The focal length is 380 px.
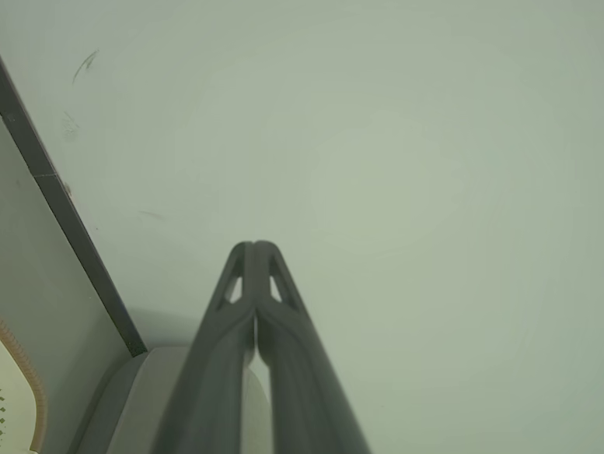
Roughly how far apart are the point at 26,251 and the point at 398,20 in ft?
2.147

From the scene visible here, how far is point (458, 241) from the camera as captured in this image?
0.619 meters

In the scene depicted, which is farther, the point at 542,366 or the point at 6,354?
the point at 542,366

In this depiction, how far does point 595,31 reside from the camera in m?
0.434

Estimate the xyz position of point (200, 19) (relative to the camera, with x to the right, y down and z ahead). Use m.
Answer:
(-0.127, -0.263, 0.457)

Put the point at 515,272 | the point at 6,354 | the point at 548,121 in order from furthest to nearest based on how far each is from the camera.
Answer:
the point at 515,272
the point at 548,121
the point at 6,354

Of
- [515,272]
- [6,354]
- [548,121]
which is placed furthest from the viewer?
[515,272]

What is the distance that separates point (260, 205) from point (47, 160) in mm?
365

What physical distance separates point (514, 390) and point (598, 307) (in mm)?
214

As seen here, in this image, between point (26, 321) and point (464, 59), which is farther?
point (26, 321)

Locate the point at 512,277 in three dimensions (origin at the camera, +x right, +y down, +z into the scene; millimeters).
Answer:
(334, 80, 647)

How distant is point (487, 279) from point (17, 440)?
67.7 cm

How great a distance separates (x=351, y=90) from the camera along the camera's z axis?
498 mm

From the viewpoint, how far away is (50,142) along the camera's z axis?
569 millimetres

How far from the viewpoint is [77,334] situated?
2.318ft

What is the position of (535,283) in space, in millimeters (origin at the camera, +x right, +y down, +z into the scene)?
(371, 90, 650)

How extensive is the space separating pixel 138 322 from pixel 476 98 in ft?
2.452

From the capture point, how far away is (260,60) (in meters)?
0.490

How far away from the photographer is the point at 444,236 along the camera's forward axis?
24.09 inches

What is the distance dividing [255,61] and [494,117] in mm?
314

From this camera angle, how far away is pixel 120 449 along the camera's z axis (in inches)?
22.90

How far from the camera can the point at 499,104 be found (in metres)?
0.486

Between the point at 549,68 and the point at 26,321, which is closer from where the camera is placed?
the point at 549,68
